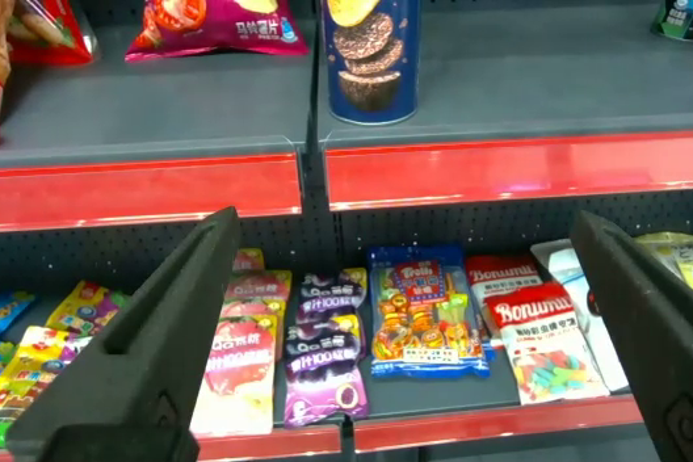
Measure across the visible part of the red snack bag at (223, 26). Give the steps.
True size ~ 13.8 cm
Edge pixels: (143, 30), (294, 24)
Size in the image = sqrt((294 - 143)**2 + (30 - 24)**2) = 151 px
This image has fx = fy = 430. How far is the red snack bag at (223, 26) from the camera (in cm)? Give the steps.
Depth = focal length * true size / size in the image = 430 * 13.8 / 151 = 39.3 cm
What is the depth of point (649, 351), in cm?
9.1
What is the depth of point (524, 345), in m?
0.61
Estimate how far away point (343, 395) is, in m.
0.57
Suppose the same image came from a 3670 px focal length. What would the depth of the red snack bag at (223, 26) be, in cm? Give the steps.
Depth = focal length * true size / size in the image = 3670 * 13.8 / 151 = 335.4 cm
